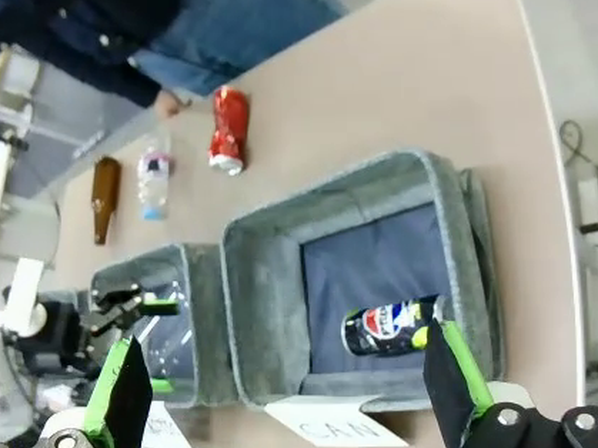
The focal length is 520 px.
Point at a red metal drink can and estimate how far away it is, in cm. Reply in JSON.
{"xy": [226, 131], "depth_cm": 76.9}
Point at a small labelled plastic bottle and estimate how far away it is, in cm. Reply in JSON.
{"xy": [154, 181], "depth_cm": 91.1}
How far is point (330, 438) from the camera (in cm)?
53.1
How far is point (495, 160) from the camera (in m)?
0.49
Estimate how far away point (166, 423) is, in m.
0.69
